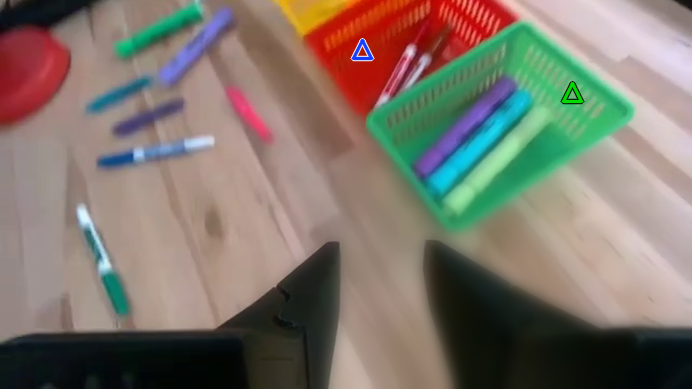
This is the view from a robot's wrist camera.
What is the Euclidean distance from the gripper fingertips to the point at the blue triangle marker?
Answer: The separation between the fingertips and the point at the blue triangle marker measures 296 millimetres.
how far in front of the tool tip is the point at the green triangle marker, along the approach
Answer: To be level with the point at the green triangle marker, the gripper must still advance 177 millimetres.
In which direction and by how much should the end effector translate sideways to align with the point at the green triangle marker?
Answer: The sideways correction needed to align the end effector with the point at the green triangle marker is 156 millimetres to the right.
